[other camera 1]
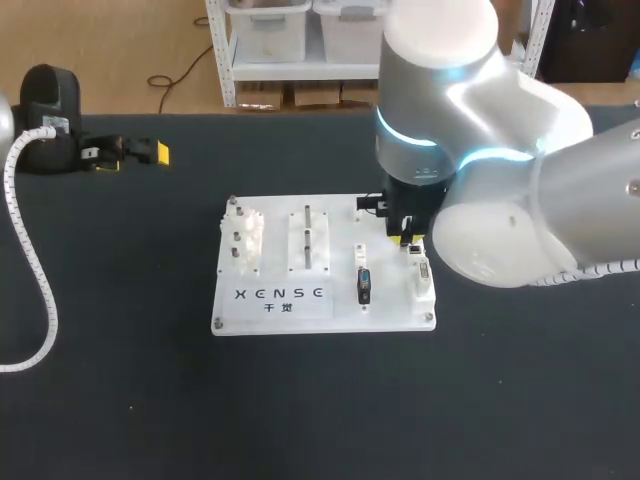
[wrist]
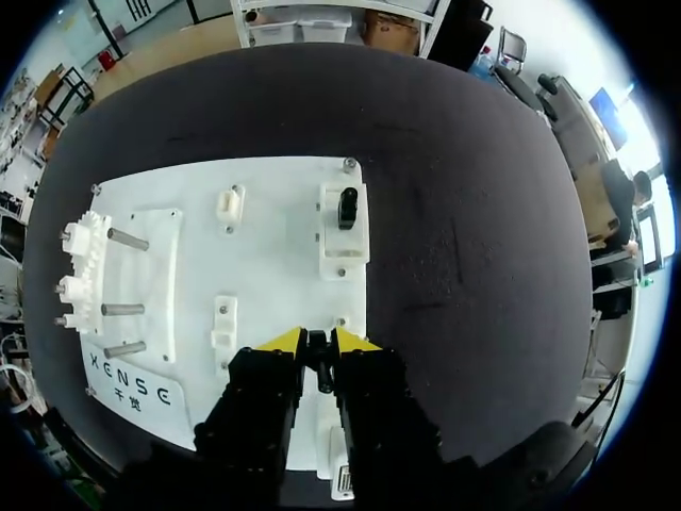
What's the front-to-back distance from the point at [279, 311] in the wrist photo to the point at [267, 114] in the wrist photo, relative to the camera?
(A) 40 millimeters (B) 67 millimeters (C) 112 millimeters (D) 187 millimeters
(A)
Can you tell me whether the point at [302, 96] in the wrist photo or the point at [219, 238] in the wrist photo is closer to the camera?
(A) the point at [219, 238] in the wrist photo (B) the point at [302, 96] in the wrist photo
(A)
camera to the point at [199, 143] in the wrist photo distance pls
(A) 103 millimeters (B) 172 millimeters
(B)
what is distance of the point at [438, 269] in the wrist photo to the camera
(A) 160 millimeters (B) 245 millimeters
(A)
